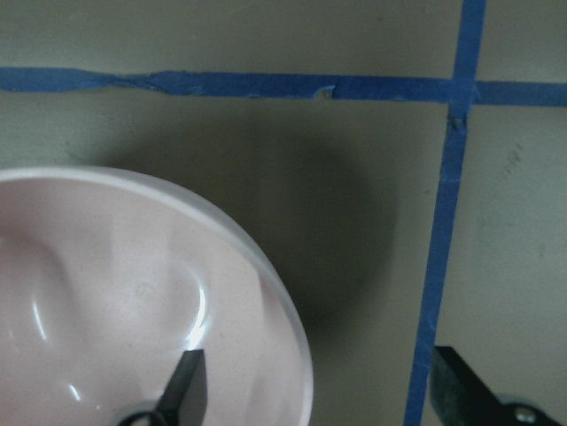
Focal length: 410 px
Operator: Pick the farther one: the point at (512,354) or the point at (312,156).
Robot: The point at (512,354)
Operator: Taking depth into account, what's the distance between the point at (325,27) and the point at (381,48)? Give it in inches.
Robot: 1.0 in
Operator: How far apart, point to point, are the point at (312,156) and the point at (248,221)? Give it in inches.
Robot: 1.6 in
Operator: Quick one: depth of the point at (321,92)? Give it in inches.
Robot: 6.7 in
